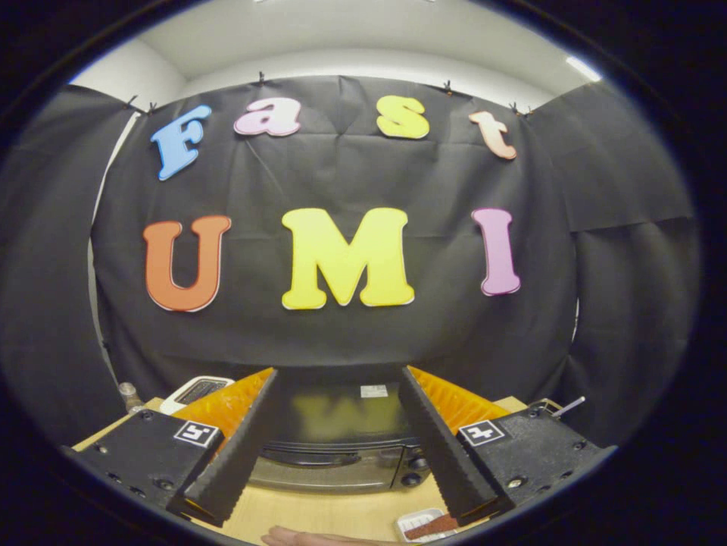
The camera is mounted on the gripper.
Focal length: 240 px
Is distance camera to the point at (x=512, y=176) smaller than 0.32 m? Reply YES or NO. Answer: NO
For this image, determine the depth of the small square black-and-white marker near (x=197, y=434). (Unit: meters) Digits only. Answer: 0.051
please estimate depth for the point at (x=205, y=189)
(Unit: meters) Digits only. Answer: 0.605
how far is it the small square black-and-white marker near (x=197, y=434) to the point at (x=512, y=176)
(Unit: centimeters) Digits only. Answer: 104.1
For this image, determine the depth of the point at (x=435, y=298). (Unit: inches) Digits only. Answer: 27.0
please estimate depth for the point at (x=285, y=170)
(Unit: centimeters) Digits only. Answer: 64.9
